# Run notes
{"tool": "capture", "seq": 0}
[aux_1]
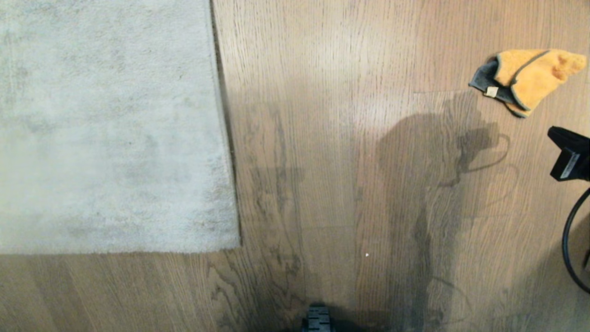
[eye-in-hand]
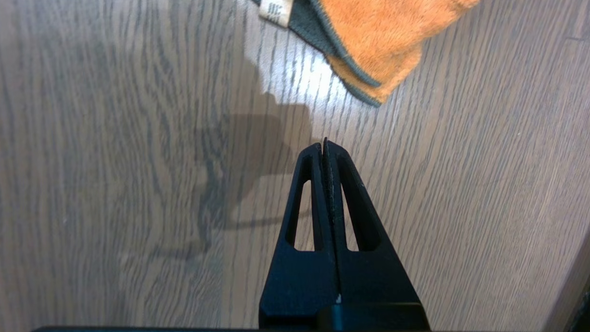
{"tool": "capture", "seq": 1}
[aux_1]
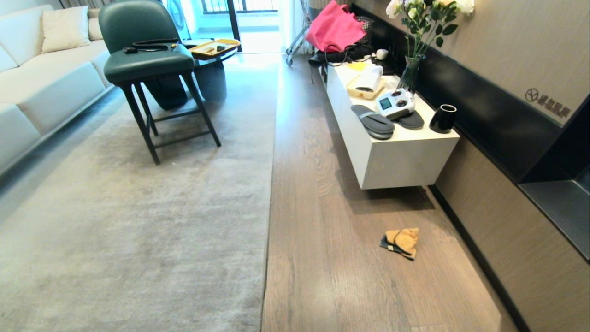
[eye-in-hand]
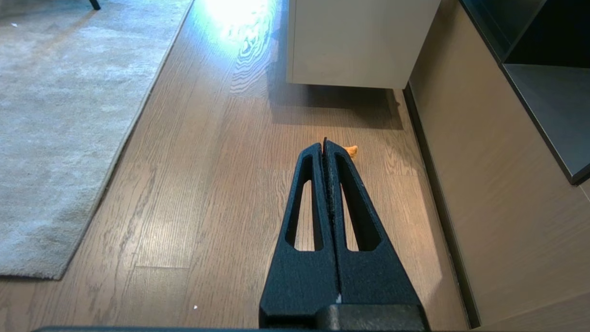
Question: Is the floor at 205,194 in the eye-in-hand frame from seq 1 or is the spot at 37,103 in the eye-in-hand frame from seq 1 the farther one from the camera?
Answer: spot at 37,103 in the eye-in-hand frame from seq 1

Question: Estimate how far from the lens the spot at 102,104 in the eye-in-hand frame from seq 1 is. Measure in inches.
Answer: 40.2

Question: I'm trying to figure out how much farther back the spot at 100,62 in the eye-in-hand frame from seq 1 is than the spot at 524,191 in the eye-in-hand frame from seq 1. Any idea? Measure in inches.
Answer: 23.3

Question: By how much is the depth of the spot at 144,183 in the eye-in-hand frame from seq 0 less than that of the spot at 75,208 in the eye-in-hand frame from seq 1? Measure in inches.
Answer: 21.1

